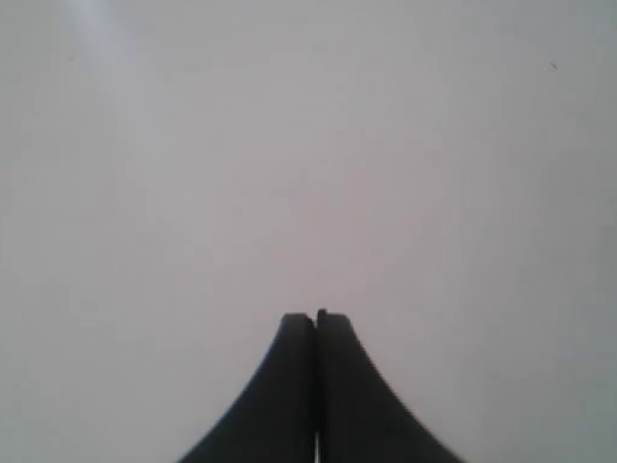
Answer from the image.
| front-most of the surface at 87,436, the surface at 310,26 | the surface at 87,436 |
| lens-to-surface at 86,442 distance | 10.6 in |
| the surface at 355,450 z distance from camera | 2.9 in |
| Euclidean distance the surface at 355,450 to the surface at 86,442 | 9.1 in |
